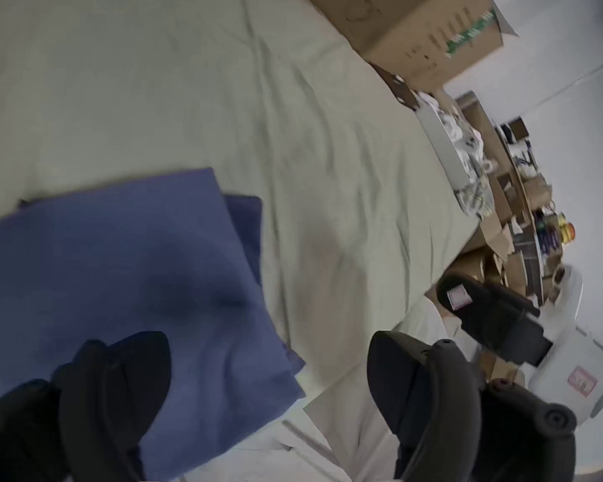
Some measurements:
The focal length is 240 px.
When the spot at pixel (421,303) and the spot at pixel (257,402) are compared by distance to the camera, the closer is the spot at pixel (257,402).
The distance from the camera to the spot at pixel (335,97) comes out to 362 mm.
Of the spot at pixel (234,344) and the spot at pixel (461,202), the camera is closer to the spot at pixel (234,344).
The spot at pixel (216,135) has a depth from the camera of 209 mm.
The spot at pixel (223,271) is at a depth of 176 mm.
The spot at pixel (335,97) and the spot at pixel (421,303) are 366 mm apart.
